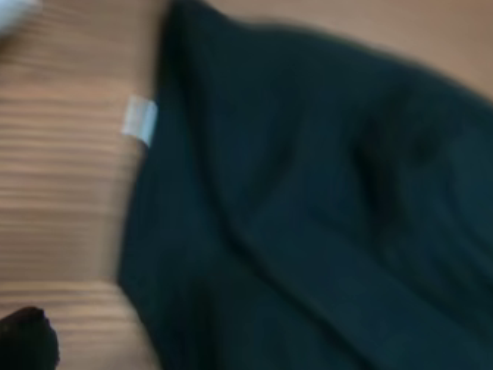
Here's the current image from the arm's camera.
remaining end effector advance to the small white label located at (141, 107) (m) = 0.210
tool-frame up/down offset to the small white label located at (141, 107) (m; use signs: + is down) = +0.026
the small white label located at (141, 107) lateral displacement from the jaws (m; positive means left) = +0.085
